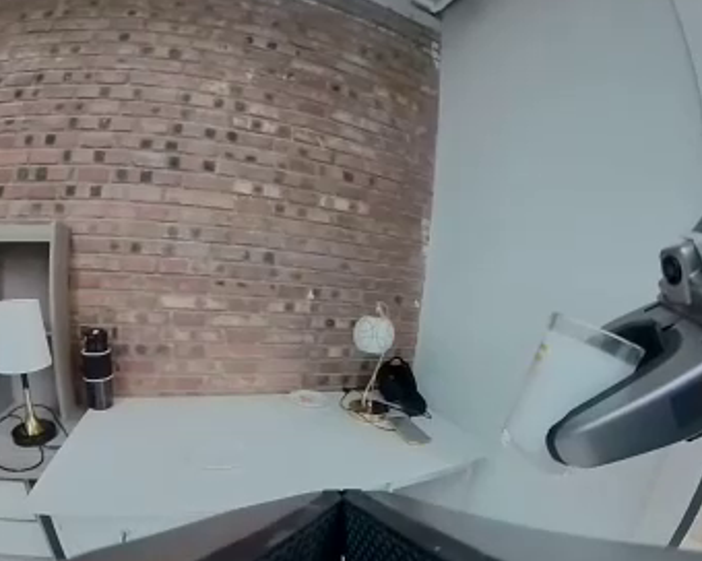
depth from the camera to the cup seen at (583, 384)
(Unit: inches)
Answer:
4.8
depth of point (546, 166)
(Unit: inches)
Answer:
36.5
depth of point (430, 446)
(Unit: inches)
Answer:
33.0
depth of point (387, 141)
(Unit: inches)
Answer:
51.8
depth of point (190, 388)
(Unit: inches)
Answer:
38.7
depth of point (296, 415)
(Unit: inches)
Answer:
37.5
